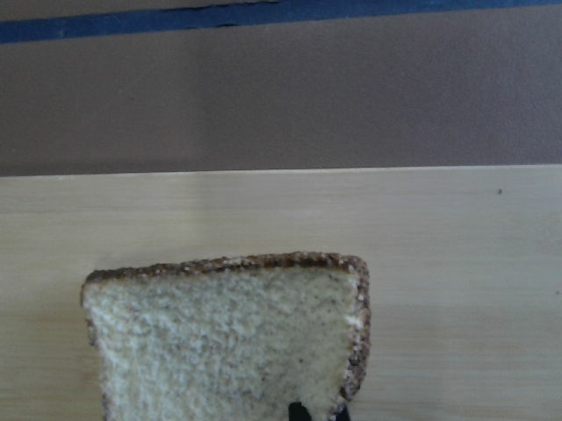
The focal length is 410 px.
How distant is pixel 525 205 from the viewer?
0.162 meters

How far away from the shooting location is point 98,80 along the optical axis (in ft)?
0.609

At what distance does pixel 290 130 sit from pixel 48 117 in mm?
112

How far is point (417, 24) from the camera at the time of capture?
0.575 feet

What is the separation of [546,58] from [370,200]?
0.098 m

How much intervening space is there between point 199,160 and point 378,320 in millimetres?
103

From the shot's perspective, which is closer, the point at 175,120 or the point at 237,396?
the point at 237,396

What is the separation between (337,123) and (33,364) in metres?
0.167

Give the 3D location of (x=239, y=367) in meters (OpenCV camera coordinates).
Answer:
(-0.016, 0.060, 0.153)

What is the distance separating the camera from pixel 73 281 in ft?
0.566

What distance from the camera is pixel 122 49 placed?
0.185 meters

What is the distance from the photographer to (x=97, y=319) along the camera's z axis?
15.3 cm

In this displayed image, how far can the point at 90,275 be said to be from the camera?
15.6 cm

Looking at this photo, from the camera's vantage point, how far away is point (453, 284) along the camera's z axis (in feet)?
0.533

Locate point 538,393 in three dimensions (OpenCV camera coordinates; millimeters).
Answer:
(102, 73, 160)

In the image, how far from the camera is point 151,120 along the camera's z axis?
0.603ft

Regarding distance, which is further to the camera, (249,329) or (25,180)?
(25,180)

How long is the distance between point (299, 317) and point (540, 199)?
0.350 ft

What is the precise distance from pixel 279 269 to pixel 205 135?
7.2cm

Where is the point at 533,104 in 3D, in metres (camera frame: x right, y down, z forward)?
(0.107, -0.044, 0.172)
